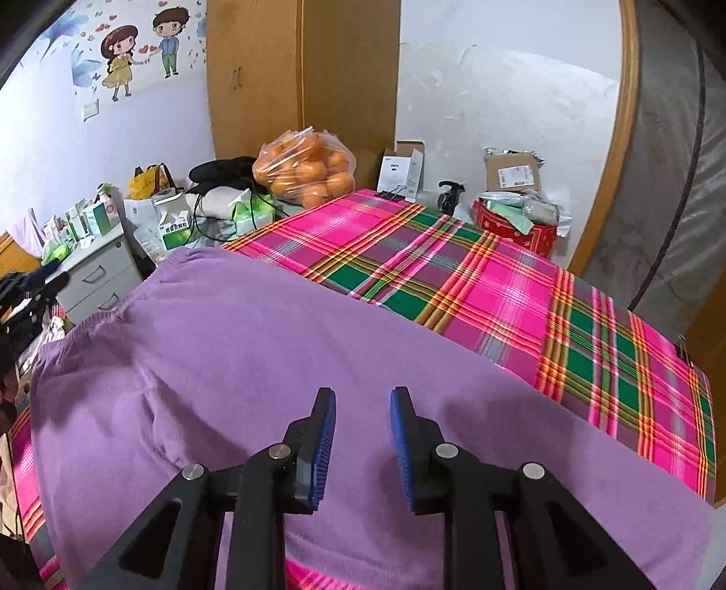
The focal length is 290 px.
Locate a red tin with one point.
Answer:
[513,220]

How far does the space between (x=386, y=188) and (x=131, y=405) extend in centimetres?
126.9

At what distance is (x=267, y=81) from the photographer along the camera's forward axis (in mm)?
829

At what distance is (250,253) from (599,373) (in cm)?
44.3

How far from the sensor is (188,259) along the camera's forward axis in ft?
1.100

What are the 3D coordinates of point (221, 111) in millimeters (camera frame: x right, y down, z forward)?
(-699, -940, 1111)

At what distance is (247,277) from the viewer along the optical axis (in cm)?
29.8

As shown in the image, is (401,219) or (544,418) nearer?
(544,418)

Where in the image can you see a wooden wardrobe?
(297,70)

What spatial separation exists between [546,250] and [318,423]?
1.078 meters

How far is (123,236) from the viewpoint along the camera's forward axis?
0.808 meters

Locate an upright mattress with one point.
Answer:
(673,178)

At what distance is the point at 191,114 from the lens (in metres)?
1.135

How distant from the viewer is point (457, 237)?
40.7 cm

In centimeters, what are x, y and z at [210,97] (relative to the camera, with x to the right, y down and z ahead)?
(-79.9, -107.5, 111.1)

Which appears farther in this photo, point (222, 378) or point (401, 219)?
point (401, 219)

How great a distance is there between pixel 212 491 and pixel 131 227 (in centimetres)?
147.1

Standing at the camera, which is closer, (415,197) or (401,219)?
(401,219)

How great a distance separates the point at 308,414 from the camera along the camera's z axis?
183mm

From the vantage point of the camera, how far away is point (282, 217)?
709 mm
